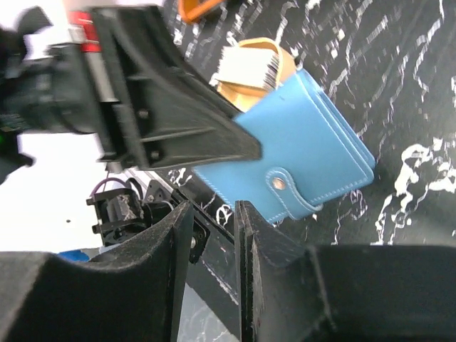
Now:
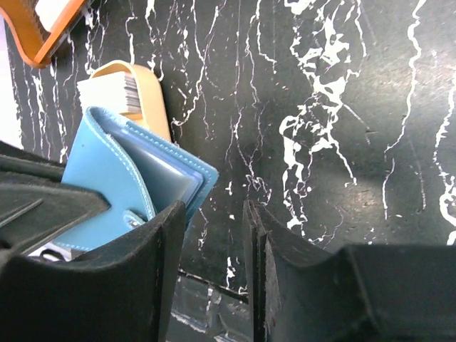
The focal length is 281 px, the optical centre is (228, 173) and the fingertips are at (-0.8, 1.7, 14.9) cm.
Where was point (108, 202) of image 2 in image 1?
[261, 154]
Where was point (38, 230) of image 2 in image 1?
[193, 152]
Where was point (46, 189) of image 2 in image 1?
[224, 122]
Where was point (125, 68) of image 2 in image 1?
[274, 48]
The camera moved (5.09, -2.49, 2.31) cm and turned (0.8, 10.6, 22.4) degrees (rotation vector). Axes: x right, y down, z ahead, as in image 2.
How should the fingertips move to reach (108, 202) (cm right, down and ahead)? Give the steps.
Match in image 1: (261, 154)
Lens distortion: small
Corrected for the turn = (261, 154) rotated by (-0.8, -10.6, -22.4) degrees = (201, 157)
Disparity in x = 201 - 108 = 93 px
Pixels from centre = 201 - 228 = -27 px
Depth = (focal length × move right - pixels from centre × move ahead) / disparity = (281 × 5.09 - (-27) × 2.31) / 93 = (1430.29 - (-62.37)) / 93 = 1492.66 / 93 = 16.1 cm
Right of the camera = (x - centre x) × depth / focal length = (108 - 228) × 16.1 / 281 = -6.9 cm
Down from the camera = (y - centre y) × depth / focal length = (202 - 173) × 16.1 / 281 = 1.7 cm
Offset = (right, down, depth) - fingertips = (-6.9, 1.7, 16.1) - (-0.8, 1.7, 14.9) = (-6.1, 0.0, 1.2) cm
Would the fingertips close on that exact spot? no
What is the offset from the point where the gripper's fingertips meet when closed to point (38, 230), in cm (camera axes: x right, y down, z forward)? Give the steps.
Match in image 1: (193, 152)
Lens distortion: small
Corrected for the turn = (193, 152) rotated by (-0.8, -10.6, -22.4) degrees = (135, 181)
Disparity in x = 135 - 38 = 97 px
Pixels from centre = 135 - 228 = -93 px
Depth = (focal length × move right - pixels from centre × move ahead) / disparity = (281 × 5.09 - (-93) × 2.31) / 97 = (1430.29 - (-214.83)) / 97 = 1645.12 / 97 = 17.0 cm
Right of the camera ≈ -11.7 cm
Down from the camera ≈ 3.5 cm
Offset = (right, down, depth) - fingertips = (-11.7, 3.5, 17.0) - (-0.8, 1.7, 14.9) = (-10.9, 1.8, 2.1) cm
Would the fingertips close on that exact spot? no
